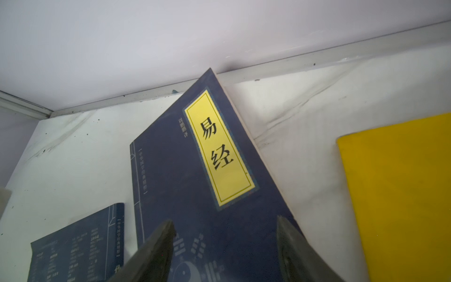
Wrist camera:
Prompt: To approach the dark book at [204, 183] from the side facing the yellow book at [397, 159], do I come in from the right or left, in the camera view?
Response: Right

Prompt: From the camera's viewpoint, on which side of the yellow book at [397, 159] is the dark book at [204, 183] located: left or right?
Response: Left

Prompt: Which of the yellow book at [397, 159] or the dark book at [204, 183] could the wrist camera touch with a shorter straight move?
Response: The yellow book

